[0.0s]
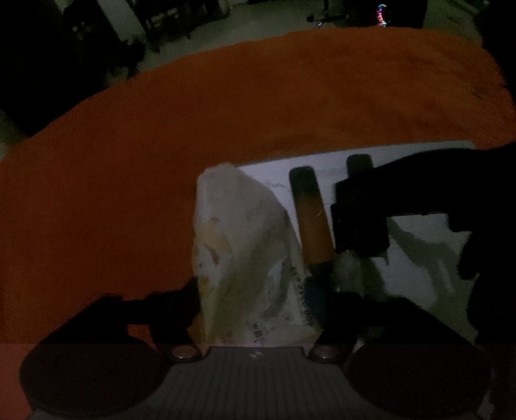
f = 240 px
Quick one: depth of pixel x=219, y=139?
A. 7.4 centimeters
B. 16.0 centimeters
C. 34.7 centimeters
C
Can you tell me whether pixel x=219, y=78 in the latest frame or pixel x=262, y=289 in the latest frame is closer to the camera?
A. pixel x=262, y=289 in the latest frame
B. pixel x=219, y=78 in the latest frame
A
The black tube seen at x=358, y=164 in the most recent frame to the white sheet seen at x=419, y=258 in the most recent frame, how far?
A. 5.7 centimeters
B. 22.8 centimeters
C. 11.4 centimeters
C
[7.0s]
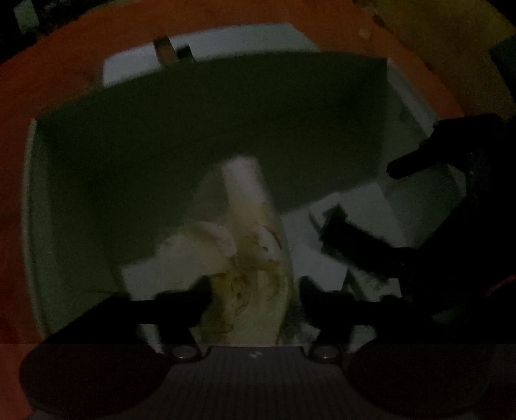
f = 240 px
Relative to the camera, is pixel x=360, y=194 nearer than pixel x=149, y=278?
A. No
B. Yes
A
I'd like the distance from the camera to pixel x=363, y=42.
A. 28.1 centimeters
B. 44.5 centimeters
B
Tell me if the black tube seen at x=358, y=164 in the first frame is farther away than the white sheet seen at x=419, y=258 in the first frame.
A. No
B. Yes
B
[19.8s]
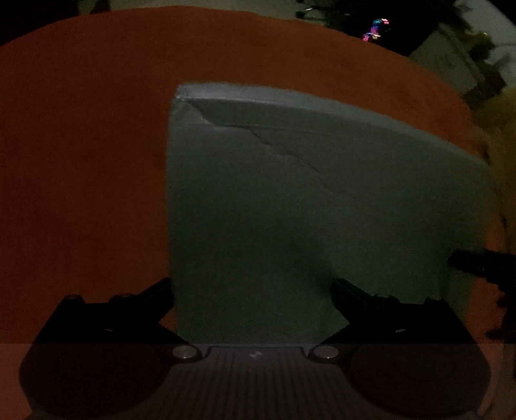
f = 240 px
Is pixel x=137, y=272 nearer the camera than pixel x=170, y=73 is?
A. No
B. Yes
B
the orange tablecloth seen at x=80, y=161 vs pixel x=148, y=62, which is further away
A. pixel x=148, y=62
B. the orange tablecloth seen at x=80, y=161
A
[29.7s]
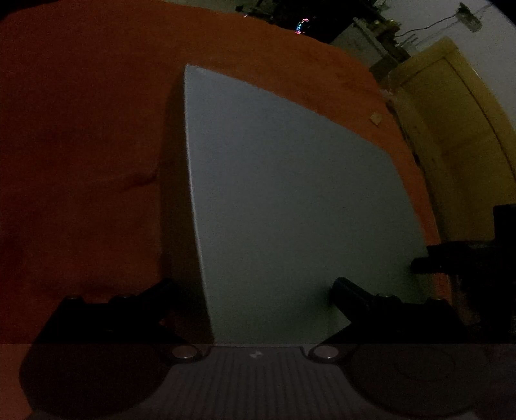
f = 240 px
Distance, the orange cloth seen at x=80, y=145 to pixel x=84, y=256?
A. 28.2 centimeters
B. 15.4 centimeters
B
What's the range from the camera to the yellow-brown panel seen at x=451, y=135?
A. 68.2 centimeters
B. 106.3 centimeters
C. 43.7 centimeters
A
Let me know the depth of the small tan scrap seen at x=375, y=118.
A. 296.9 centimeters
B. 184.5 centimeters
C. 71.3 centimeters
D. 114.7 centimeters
C
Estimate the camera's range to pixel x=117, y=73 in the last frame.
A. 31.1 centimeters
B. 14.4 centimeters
A
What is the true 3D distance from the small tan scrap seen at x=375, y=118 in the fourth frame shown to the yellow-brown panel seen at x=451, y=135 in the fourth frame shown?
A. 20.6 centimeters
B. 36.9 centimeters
B
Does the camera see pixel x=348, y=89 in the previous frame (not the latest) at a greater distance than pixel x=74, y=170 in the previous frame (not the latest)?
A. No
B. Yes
B
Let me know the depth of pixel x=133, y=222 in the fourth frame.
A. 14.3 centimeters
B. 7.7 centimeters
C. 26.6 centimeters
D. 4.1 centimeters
C
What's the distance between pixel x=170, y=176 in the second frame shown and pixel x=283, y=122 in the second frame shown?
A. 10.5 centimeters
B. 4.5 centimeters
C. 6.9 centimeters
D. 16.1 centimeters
D
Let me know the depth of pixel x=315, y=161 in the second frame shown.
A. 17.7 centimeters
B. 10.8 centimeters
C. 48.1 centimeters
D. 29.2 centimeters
D
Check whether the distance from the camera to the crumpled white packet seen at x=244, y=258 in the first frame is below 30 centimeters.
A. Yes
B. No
A
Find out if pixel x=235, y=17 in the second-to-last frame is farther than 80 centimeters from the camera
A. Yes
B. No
B
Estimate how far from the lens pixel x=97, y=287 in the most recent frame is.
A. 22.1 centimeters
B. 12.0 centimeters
A
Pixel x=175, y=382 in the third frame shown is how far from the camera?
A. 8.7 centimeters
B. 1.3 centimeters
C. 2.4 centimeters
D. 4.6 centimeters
D
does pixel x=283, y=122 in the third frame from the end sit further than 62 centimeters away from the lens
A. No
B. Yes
A
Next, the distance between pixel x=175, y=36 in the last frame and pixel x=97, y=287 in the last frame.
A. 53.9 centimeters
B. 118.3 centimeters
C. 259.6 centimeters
A
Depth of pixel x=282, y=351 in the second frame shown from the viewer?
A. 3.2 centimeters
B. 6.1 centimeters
B
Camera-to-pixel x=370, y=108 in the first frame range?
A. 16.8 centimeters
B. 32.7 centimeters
B
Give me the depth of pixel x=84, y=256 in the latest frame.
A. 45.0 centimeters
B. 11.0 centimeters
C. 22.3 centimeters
C
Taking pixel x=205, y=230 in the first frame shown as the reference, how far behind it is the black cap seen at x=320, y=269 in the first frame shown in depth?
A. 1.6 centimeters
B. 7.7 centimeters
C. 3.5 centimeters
C
